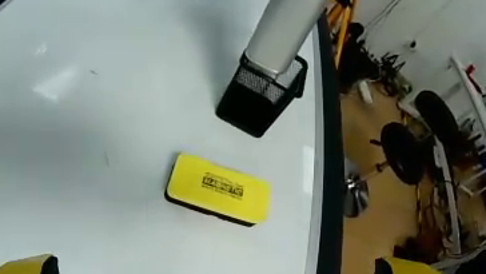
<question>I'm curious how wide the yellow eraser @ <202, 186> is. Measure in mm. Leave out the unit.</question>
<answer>53</answer>
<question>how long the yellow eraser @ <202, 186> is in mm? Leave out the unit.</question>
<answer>111</answer>
